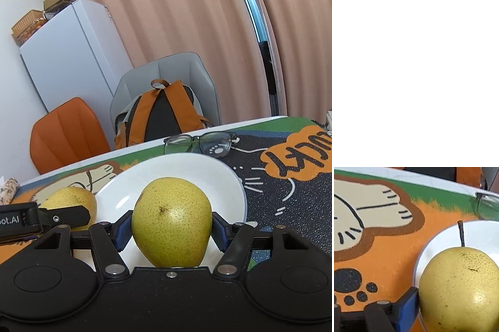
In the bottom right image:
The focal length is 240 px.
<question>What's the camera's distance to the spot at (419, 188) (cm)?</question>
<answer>37.6cm</answer>
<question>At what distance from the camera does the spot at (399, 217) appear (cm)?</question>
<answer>32.1cm</answer>
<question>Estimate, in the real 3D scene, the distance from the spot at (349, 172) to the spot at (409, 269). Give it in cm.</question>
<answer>21.6cm</answer>
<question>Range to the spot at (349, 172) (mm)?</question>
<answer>375mm</answer>
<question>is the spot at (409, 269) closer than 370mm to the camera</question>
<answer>Yes</answer>
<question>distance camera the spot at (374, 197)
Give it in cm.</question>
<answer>34.0cm</answer>
